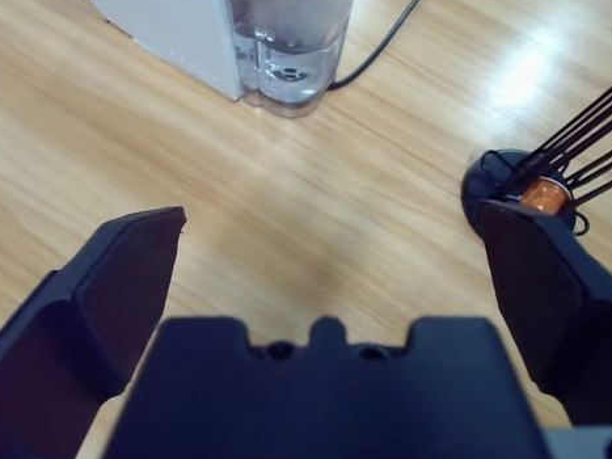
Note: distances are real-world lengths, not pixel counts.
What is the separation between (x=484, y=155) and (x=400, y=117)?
3.56 inches

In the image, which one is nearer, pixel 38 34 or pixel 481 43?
pixel 38 34

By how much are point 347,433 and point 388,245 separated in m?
0.310

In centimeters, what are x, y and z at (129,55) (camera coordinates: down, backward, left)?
(-17.1, -39.2, 17.3)

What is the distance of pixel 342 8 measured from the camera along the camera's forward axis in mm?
284

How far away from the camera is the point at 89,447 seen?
27.2 cm

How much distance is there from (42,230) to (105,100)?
0.132 m

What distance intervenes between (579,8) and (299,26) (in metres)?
0.402

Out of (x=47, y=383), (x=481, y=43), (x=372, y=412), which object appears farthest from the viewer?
(x=481, y=43)

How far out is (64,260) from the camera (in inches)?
12.85

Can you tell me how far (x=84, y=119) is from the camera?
36.8cm

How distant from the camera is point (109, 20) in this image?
15.47 inches

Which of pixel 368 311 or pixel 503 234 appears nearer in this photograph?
pixel 503 234

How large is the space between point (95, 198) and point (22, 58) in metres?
0.169

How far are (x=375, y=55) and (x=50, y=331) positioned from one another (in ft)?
1.336

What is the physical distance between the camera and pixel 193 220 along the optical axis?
0.344 meters

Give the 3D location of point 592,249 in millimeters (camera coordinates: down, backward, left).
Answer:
(19, -357, -274)

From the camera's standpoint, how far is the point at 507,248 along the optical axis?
0.099 metres

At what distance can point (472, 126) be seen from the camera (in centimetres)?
39.2

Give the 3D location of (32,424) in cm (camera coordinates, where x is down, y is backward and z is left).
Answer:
(3.3, -6.8, 4.7)

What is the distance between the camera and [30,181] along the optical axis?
0.346 metres

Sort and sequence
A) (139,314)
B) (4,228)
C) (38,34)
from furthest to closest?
(38,34)
(4,228)
(139,314)

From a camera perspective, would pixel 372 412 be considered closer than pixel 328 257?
Yes
